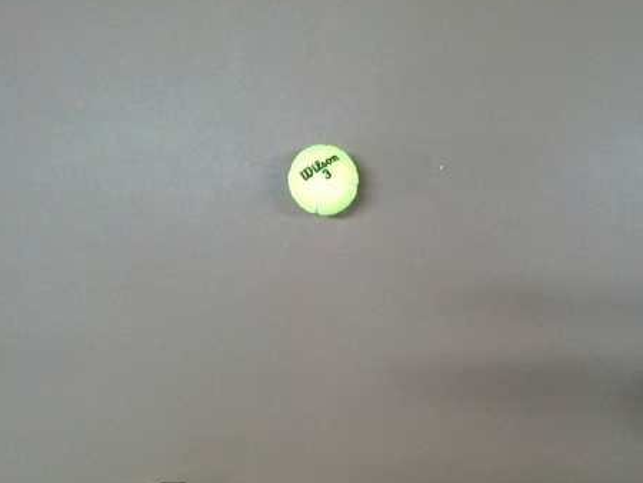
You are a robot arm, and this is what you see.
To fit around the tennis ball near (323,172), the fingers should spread 7 cm.
